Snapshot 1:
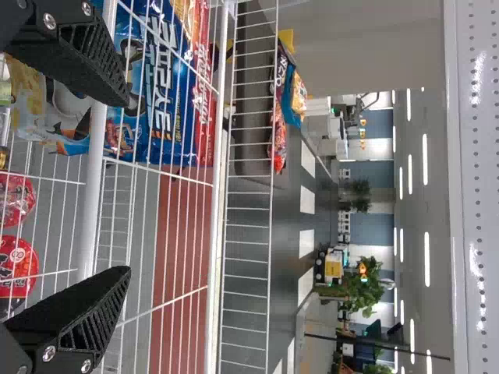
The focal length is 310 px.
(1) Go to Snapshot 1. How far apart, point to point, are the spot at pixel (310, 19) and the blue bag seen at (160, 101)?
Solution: 149.7 cm
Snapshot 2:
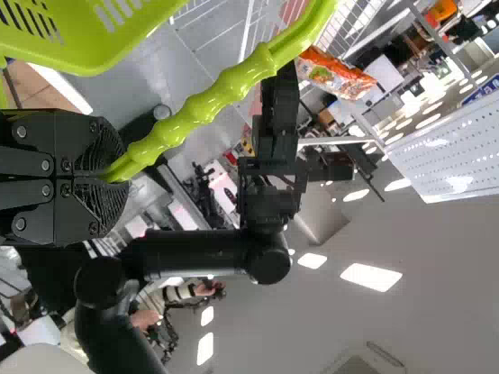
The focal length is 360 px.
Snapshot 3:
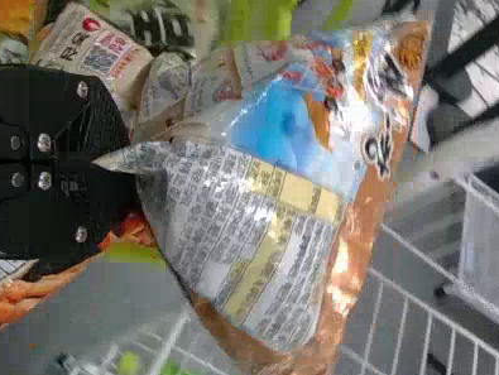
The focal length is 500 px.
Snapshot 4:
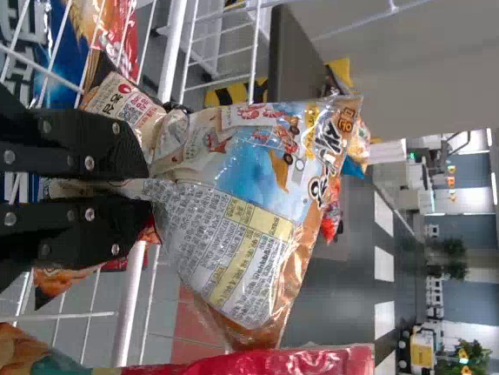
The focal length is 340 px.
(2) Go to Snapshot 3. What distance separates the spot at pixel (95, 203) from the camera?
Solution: 16.1 cm
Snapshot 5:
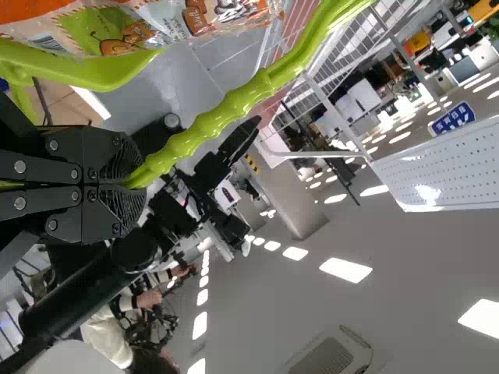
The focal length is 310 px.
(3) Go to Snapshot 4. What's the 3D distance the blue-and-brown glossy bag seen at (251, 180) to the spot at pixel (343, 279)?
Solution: 402.1 cm
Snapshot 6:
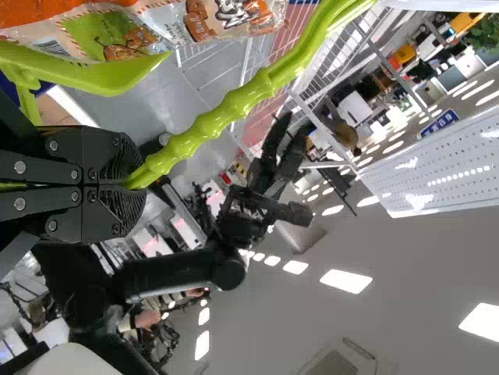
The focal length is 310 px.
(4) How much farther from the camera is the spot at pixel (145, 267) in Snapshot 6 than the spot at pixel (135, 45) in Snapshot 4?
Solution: 24.1 cm
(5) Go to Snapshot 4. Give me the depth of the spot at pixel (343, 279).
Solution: 389.8 cm
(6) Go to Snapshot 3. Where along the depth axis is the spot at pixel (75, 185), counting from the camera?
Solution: 14.9 cm
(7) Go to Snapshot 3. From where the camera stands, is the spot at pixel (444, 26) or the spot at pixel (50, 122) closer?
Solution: the spot at pixel (50, 122)
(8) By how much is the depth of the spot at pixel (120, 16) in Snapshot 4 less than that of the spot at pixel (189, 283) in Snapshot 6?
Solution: 24.9 cm
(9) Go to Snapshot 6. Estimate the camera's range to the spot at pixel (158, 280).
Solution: 55.5 cm
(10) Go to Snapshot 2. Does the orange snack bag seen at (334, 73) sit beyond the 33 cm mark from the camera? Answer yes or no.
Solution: yes
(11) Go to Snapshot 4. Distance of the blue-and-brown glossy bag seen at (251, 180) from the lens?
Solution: 17.2 cm
